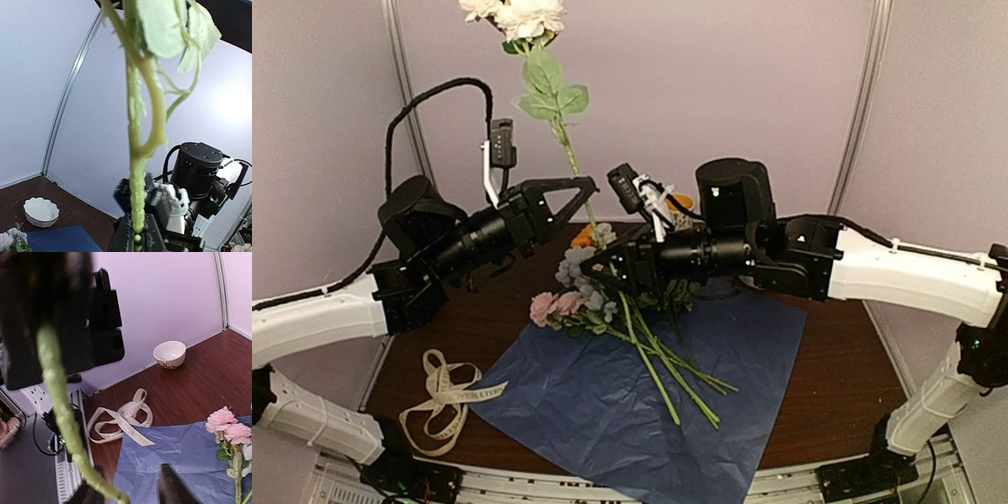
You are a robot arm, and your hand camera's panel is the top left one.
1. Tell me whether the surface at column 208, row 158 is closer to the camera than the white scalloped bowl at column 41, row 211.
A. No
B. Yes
B
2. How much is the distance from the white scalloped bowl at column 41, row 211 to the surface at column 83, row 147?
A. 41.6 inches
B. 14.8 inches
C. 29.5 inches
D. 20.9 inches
B
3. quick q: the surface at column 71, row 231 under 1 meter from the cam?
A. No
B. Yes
B
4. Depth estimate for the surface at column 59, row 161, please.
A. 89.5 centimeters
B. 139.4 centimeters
A
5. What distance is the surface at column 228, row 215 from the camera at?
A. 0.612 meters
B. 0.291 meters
A
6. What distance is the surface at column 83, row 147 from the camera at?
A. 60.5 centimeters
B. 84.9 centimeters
B
